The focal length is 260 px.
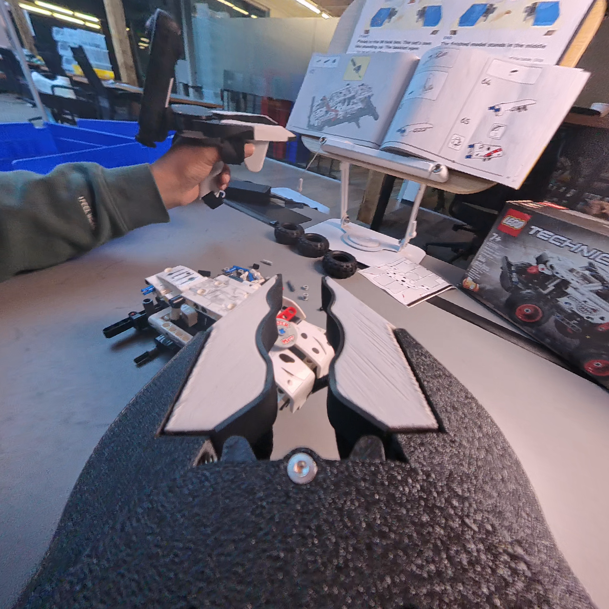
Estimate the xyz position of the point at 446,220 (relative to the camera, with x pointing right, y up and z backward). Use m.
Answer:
(1.831, 1.082, -3.296)

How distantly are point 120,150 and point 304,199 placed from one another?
4.015 feet

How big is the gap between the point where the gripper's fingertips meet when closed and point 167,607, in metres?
0.131

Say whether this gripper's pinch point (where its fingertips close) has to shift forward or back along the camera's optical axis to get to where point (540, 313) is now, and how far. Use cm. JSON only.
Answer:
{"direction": "forward", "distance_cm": 17.9}

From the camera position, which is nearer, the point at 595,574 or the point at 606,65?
the point at 595,574

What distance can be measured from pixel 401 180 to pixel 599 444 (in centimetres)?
468.4

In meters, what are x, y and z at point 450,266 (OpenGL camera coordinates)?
(0.283, 0.073, -0.494)

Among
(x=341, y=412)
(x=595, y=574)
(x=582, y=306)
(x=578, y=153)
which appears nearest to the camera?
(x=341, y=412)

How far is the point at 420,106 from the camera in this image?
13.24 inches

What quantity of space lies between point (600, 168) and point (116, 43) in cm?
611.8

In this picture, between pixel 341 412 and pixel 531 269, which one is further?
pixel 531 269

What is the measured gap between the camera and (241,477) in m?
0.050

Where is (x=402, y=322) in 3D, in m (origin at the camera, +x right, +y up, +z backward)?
(0.129, -0.023, -0.335)

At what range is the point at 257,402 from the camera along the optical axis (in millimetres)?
69

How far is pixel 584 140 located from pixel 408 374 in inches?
70.48

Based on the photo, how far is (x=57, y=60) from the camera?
2.923 metres

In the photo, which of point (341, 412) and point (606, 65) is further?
point (606, 65)

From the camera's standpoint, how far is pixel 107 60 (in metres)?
3.920

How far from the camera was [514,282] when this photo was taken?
1.161ft

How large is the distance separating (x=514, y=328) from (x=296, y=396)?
366 millimetres

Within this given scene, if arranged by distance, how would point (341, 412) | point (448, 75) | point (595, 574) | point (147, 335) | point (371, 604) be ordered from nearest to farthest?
1. point (371, 604)
2. point (341, 412)
3. point (595, 574)
4. point (147, 335)
5. point (448, 75)

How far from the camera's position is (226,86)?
4670mm

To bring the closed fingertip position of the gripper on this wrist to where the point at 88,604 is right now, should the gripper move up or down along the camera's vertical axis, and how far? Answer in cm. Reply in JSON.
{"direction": "down", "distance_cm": 5.7}

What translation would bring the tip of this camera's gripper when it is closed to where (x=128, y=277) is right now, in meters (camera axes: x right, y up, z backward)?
(-0.226, 0.021, -0.175)

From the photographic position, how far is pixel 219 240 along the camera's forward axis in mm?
443

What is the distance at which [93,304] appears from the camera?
280mm

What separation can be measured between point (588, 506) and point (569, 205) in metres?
1.927
